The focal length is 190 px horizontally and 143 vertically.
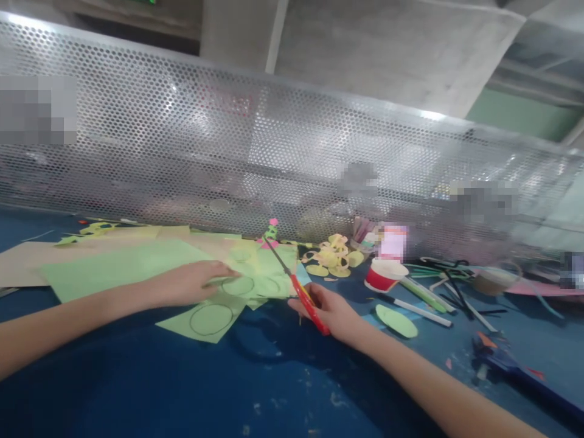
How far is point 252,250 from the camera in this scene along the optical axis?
1.544 feet

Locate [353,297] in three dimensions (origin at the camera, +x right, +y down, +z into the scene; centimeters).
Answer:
(11.9, 20.3, 37.5)

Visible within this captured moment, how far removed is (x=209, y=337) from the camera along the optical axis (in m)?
0.24

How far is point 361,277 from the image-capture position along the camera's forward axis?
1.502ft

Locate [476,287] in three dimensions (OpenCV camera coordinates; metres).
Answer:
(0.493, 0.242, 0.519)

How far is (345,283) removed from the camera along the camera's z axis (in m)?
0.42

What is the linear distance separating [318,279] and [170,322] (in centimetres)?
27.5

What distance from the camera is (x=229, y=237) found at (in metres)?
0.52

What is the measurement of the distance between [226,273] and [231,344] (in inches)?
4.77

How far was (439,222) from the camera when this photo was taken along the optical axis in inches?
41.29

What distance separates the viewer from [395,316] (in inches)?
13.40

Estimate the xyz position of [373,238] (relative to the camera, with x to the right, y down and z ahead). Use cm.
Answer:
(21.4, 6.7, 51.0)

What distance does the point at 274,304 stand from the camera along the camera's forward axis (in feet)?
1.05

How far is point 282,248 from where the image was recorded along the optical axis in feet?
1.67
